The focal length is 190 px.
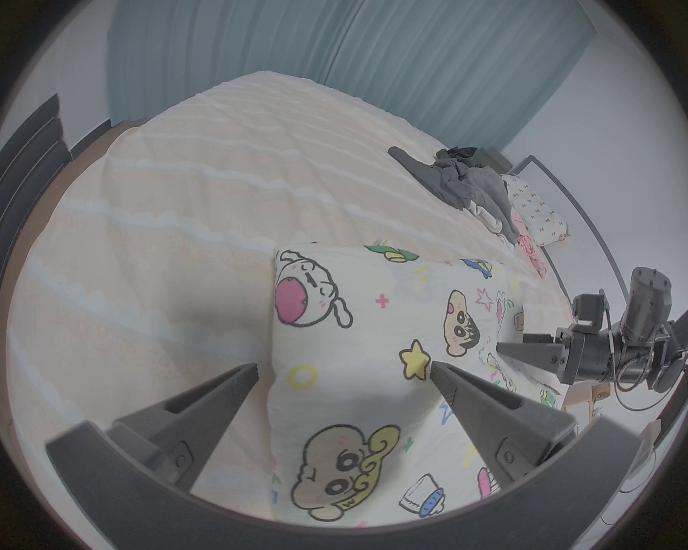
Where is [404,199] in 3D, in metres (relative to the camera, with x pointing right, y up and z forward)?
(0.093, 0.114, 0.265)

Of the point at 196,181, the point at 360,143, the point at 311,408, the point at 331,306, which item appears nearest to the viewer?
the point at 311,408

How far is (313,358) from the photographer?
0.249 feet

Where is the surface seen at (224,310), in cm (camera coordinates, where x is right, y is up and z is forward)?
(-7.3, -2.2, 10.1)

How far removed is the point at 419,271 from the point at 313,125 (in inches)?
14.10

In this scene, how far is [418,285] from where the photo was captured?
0.112 m

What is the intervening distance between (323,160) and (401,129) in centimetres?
61.2

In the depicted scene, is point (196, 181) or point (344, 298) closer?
point (344, 298)

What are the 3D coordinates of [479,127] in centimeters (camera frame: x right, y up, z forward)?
(118.2, 128.1, 111.2)

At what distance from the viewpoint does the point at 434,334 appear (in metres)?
0.101

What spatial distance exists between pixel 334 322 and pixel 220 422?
0.066 m

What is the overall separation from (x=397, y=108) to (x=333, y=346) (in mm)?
1581

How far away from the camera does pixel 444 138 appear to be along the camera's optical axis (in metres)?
1.232

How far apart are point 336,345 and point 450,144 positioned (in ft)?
6.368

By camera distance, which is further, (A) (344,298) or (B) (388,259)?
(B) (388,259)

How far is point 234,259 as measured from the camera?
0.121 m

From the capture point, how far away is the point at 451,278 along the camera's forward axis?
130 millimetres

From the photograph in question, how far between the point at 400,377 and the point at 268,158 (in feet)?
0.819

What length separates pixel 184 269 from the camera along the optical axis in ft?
0.333

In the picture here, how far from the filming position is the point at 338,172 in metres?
0.231

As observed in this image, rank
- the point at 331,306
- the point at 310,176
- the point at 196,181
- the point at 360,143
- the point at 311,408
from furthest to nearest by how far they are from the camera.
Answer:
the point at 360,143 → the point at 310,176 → the point at 196,181 → the point at 331,306 → the point at 311,408

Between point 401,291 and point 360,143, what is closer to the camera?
point 401,291

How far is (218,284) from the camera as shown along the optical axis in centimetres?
10.8
